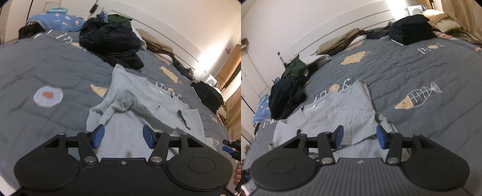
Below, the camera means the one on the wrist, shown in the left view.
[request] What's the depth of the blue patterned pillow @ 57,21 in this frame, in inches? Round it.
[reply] Roughly 23 inches
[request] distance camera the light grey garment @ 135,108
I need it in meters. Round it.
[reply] Roughly 0.30 meters
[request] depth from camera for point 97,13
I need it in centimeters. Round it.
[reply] Roughly 145 centimeters
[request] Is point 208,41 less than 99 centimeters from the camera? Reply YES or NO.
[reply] NO
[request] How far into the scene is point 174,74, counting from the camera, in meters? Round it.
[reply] Roughly 0.96 meters
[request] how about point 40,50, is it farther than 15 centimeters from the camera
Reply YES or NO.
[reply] YES
